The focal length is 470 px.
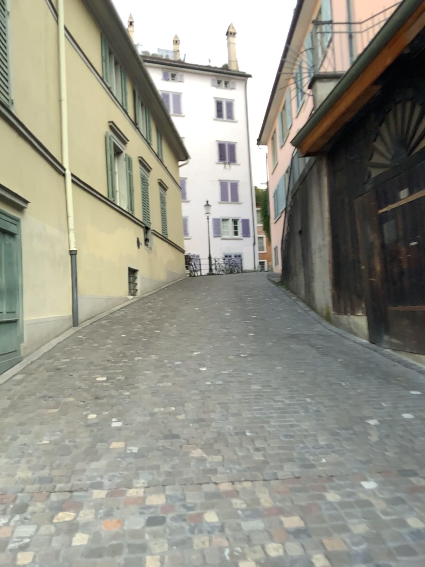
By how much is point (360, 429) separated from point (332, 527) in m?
1.36

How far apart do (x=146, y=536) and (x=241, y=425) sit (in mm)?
1519

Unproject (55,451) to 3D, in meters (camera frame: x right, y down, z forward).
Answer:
(-1.09, 1.17, 3.24)

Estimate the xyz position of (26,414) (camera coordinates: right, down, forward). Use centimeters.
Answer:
(-158, 112, 398)

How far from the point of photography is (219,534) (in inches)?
90.7

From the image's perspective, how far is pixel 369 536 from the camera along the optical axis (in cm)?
226

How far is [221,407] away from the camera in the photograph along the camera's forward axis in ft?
13.6

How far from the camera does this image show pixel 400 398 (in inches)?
169

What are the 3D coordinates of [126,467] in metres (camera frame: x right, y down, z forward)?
(-0.56, 1.18, 3.00)

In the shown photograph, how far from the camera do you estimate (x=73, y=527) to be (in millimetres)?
2371

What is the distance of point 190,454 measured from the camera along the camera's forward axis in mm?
3188

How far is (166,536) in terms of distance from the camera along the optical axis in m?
2.30

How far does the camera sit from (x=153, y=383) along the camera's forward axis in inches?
192

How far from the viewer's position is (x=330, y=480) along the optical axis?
2789 millimetres
